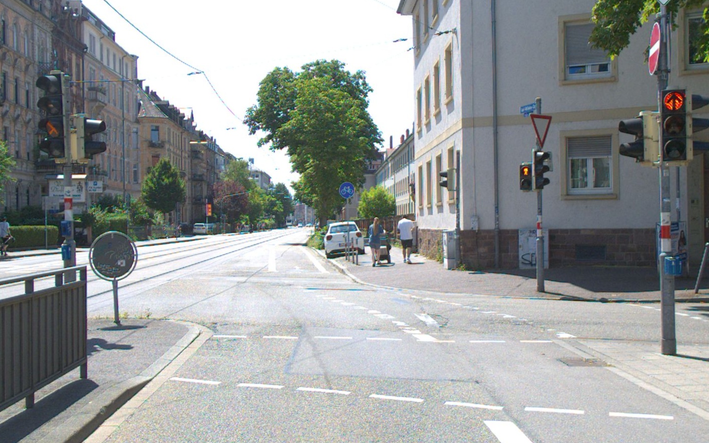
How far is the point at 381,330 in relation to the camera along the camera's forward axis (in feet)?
38.7

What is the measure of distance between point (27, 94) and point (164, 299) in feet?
166

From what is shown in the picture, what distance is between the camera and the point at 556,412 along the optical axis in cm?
685

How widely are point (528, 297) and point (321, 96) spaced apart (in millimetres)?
36111

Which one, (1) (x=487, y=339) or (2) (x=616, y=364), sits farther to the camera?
(1) (x=487, y=339)

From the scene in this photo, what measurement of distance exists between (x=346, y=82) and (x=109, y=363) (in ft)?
182

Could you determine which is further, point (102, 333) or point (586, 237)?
point (586, 237)

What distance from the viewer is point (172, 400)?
7.02 meters

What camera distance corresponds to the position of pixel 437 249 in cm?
2811

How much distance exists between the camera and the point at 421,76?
1289 inches

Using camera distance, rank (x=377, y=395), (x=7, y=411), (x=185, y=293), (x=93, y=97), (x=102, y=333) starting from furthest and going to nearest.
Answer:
(x=93, y=97)
(x=185, y=293)
(x=102, y=333)
(x=377, y=395)
(x=7, y=411)

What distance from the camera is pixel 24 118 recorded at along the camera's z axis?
2357 inches

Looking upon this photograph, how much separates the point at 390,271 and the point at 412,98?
40.7ft

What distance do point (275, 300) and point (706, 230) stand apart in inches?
492

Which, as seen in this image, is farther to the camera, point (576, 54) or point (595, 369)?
point (576, 54)

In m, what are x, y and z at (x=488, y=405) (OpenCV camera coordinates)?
(1.16, 1.53, 7.14)

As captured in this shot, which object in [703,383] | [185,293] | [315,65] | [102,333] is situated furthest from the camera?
[315,65]

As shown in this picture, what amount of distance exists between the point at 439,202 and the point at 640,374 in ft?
64.4

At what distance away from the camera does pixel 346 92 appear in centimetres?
6373

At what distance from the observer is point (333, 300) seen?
16.1 meters

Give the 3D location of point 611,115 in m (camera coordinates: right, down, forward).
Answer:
(6.88, -2.72, 22.14)

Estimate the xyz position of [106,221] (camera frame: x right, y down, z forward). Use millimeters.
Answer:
(-18038, -21, 58947)

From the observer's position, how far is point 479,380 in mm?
8409
